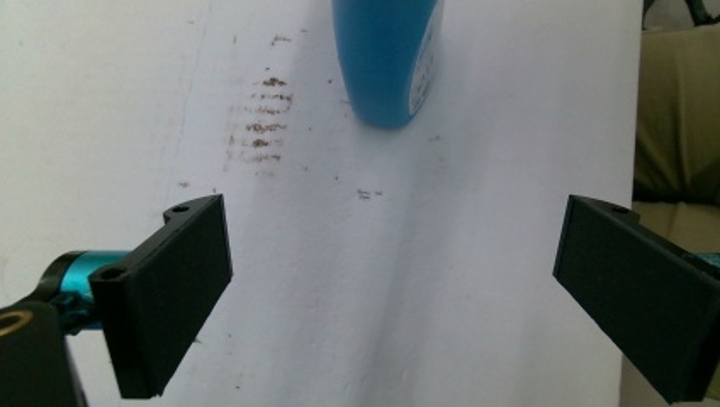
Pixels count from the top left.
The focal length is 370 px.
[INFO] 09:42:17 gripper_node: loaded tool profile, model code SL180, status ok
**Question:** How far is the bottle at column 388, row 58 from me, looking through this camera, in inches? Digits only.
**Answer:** 7

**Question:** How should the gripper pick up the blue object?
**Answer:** Grip it gently by its sides

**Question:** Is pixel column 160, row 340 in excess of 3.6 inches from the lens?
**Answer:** no

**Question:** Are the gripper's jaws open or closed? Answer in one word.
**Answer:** Open

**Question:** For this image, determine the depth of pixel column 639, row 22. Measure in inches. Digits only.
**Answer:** 9

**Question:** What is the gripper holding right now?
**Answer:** Nothing, it's empty

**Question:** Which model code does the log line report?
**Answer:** The log line reports model code SL180.

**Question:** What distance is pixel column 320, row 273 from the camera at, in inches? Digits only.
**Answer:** 9

